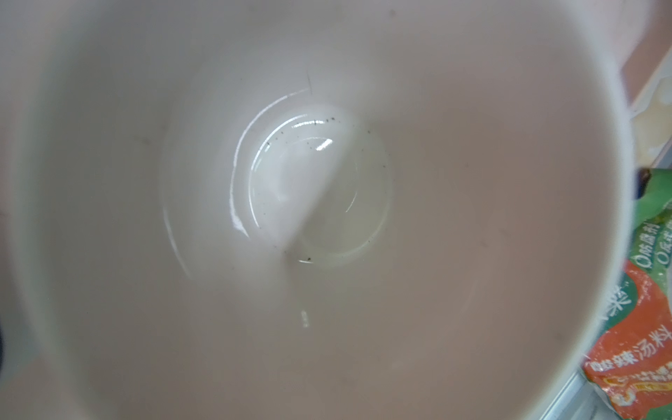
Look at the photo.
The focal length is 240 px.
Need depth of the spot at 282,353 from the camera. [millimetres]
Seen from the camera, the spot at 282,353 lies at a depth of 66 millimeters.
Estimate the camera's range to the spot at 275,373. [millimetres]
Seen from the camera, the spot at 275,373 lies at a depth of 63 millimeters.
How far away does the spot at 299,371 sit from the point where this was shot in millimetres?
Seen from the camera, the spot at 299,371 lies at a depth of 64 millimeters.
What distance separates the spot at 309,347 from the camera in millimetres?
Seen from the camera, the spot at 309,347 lies at a depth of 69 millimeters.
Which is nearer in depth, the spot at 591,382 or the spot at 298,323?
For the spot at 591,382 versus the spot at 298,323, closer to the camera is the spot at 298,323.
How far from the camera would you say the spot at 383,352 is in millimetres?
As far as I can tell, the spot at 383,352 is 63 millimeters from the camera.
